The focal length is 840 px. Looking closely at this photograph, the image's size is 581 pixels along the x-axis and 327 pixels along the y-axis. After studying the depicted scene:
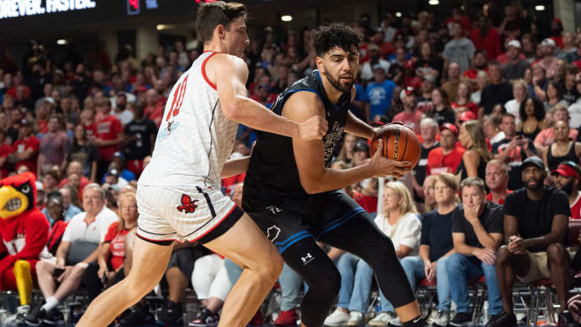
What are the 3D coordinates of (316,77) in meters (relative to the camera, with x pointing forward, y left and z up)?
(4.31, -0.13, 0.44)

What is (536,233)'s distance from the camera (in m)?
6.90

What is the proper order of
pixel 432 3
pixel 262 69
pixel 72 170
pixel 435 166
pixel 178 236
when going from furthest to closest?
pixel 432 3
pixel 262 69
pixel 72 170
pixel 435 166
pixel 178 236

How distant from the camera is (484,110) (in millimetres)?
10259

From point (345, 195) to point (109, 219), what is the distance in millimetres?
4638

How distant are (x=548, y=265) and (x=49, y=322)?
15.2ft

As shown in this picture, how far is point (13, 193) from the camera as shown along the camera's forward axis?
343 inches

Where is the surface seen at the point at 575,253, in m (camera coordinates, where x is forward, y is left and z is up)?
(6.95, -2.35, -0.74)

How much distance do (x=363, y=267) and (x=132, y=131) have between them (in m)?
5.83

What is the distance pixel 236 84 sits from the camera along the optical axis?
382 cm

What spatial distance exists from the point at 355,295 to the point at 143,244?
3.63 m

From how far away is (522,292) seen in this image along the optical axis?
7433 mm

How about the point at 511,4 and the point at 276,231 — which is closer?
the point at 276,231

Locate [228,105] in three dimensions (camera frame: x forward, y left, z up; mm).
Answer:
(3765, 278, 260)

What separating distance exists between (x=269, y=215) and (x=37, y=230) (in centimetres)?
491

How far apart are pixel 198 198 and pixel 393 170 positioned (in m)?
0.99

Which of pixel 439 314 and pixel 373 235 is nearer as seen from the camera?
pixel 373 235

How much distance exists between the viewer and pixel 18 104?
15279mm

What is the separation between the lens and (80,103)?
15.1 m

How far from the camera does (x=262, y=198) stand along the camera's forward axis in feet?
14.5

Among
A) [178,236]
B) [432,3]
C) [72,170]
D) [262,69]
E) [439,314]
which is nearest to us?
[178,236]

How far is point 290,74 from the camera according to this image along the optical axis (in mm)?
12356
